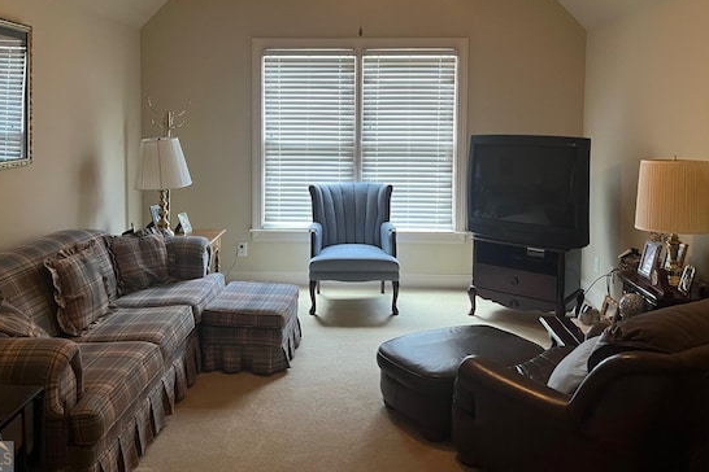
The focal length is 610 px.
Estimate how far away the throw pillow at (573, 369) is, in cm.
226.4
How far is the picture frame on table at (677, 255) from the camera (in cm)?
325.8
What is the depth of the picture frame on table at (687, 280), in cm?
313.1
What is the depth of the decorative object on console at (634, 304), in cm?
320.1
